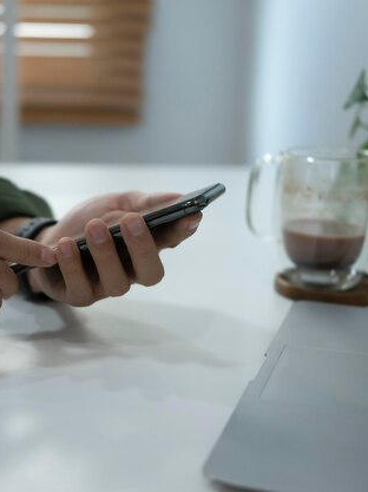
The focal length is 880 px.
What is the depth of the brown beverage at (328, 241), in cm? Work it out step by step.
Opposite edges: (283, 242), (362, 247)
True size ≈ 7.6 cm
Apparent size = √((362 - 283)² + (247 - 242)²) = 79 px
Distance = focal length · true size / apparent size = 880 · 7.6 / 79 = 84.7 cm
